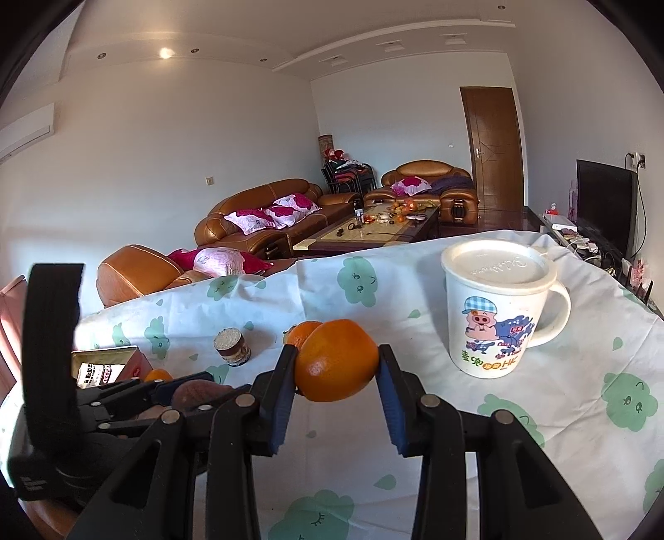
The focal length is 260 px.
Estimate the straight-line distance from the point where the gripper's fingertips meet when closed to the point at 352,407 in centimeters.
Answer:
8.7

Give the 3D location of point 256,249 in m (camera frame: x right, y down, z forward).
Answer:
(-0.648, -0.305, 2.023)

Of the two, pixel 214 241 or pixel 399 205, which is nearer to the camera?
pixel 399 205

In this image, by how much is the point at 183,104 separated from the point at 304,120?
230.7cm

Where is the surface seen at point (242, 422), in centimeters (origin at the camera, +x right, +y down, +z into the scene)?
(-2.7, 4.0, 6.4)

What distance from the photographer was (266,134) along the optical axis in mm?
3107

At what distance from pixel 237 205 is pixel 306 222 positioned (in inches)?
32.06

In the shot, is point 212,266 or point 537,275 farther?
point 212,266

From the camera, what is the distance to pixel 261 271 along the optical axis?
5.029 feet

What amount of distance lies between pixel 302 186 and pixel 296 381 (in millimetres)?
3693

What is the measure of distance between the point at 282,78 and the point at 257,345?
4579mm

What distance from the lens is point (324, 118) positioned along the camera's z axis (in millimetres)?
3946

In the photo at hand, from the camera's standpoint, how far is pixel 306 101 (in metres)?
3.702

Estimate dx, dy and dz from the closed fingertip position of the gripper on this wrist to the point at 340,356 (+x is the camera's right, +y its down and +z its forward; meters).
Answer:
(0.001, -0.008, -0.028)

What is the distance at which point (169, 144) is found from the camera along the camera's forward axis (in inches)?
77.58

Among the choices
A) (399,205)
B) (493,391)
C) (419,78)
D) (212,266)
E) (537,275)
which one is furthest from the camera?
(419,78)

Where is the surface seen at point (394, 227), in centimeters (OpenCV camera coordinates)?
(42.0, -40.8, 172.4)

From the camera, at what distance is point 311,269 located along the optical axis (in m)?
0.312

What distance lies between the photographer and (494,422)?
0.060 metres

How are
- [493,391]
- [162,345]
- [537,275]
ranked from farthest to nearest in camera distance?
[162,345] → [493,391] → [537,275]

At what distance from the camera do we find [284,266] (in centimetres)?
156.5

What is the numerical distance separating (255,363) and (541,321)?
0.304 meters

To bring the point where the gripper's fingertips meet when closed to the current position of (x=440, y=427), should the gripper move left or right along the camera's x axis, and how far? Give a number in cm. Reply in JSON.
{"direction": "right", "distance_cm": 3.0}

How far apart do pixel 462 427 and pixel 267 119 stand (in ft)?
13.249

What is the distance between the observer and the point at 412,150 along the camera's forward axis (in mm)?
3612

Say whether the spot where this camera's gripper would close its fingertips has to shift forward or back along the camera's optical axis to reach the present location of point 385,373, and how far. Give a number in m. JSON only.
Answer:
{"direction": "back", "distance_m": 0.031}

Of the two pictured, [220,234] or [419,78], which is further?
[419,78]
